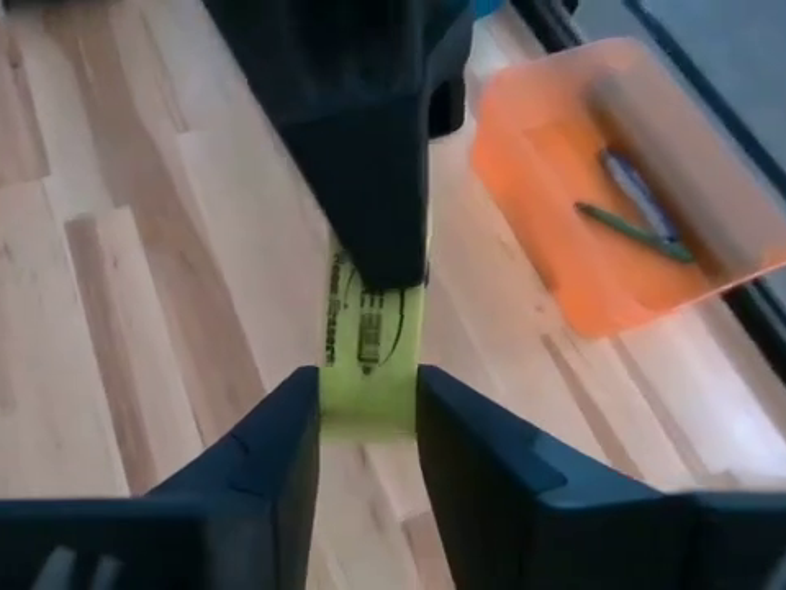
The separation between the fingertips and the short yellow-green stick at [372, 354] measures 1 centimeter.
